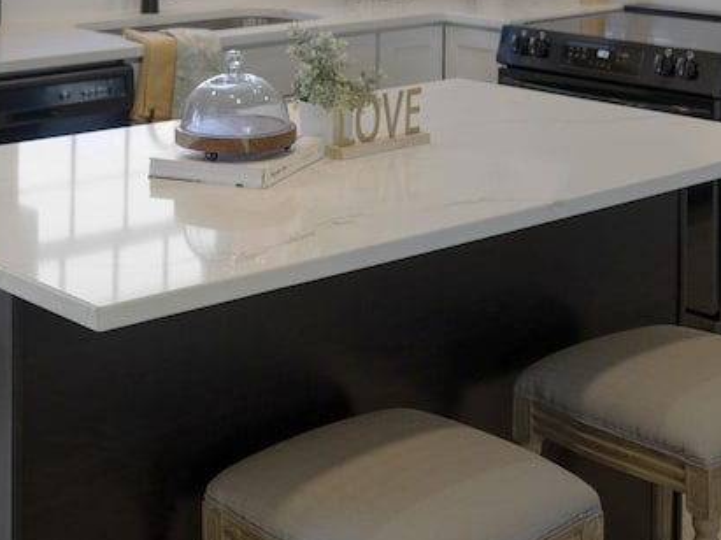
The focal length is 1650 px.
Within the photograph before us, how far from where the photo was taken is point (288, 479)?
237 cm

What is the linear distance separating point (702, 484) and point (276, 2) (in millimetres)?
3319

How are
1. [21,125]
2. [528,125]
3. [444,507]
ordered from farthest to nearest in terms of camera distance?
[21,125] → [528,125] → [444,507]

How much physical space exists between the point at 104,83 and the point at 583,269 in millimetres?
1738

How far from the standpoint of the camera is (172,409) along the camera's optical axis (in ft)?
8.34

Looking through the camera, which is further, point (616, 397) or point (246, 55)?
point (246, 55)

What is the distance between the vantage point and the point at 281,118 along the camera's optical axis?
2923 mm

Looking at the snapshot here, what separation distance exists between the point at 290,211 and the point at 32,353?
0.50 m

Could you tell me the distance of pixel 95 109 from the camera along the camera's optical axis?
4431 mm

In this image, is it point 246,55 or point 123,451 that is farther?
point 246,55

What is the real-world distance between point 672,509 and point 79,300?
1790mm

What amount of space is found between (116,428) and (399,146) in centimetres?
90

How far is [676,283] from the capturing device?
3438 mm

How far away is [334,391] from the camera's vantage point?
2764 mm

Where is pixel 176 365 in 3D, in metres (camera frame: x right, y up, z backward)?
(-0.28, -0.15, -2.54)

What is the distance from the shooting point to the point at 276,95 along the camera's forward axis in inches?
117

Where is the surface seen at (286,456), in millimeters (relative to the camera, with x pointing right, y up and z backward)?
(-110, -278, -2445)

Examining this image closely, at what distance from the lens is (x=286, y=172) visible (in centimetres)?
285

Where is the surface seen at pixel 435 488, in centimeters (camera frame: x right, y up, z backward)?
(11, -31, -234)

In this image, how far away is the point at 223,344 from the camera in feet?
8.51

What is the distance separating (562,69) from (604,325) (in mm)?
1852

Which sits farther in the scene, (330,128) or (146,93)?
(146,93)

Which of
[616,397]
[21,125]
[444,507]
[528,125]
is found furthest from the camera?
[21,125]
